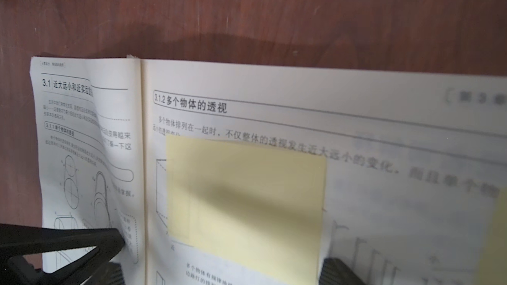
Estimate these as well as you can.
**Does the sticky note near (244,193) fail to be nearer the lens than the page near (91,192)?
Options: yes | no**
no

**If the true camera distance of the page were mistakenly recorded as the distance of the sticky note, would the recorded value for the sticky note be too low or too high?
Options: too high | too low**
too high

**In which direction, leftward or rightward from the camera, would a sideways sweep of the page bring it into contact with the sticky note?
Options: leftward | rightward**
rightward

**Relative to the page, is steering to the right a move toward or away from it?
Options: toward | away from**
away from

